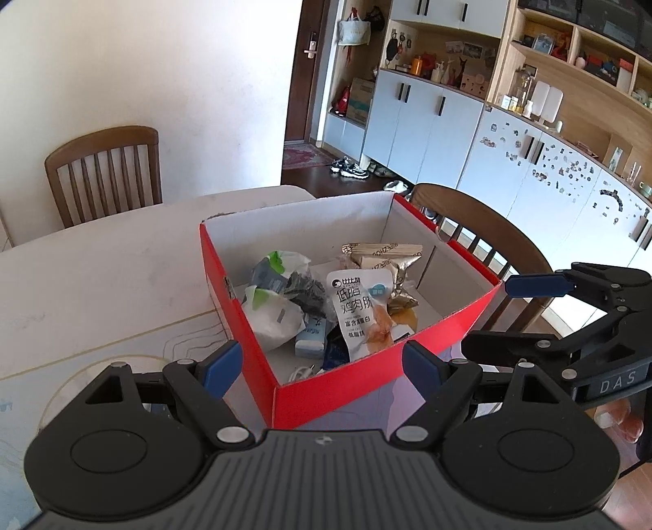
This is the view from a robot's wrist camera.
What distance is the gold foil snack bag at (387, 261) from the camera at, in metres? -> It's roughly 0.328 metres from the lens.
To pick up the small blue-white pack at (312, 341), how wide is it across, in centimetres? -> The small blue-white pack at (312, 341): about 2.9 centimetres.
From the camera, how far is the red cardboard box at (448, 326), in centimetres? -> About 28.0 centimetres from the camera.
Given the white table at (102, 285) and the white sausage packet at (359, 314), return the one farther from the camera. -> I'd go with the white table.
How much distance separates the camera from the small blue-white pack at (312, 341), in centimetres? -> The camera is 30.7 centimetres from the small blue-white pack at (312, 341).
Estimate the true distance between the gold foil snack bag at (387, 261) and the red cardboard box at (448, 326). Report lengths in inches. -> approx 3.8 inches
